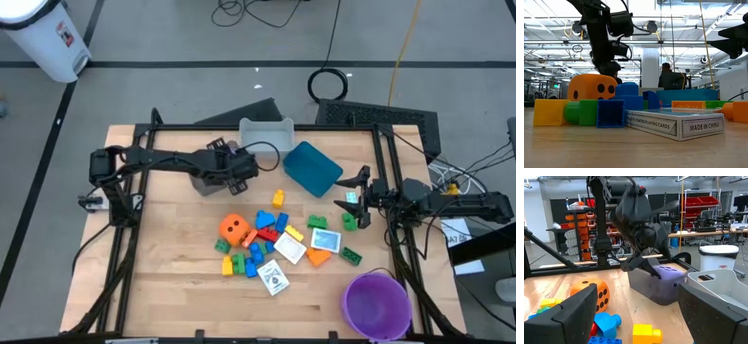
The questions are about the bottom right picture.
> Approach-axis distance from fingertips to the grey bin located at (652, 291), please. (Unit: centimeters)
Roughly 30.0 cm.
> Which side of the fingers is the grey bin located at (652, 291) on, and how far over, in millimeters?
Close to 78 mm right.
